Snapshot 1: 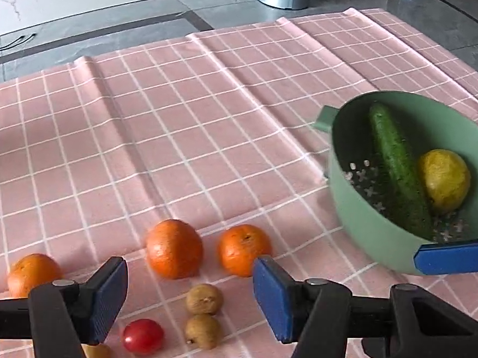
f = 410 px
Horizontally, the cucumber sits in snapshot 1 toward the right.
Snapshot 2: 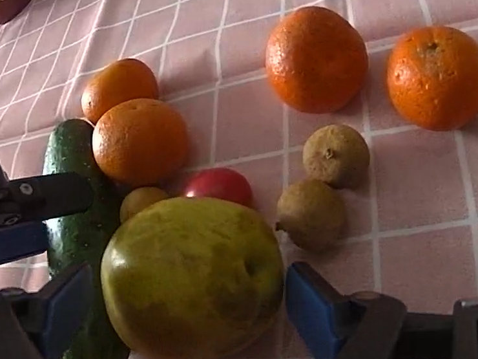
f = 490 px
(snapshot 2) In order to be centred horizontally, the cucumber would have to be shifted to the right.
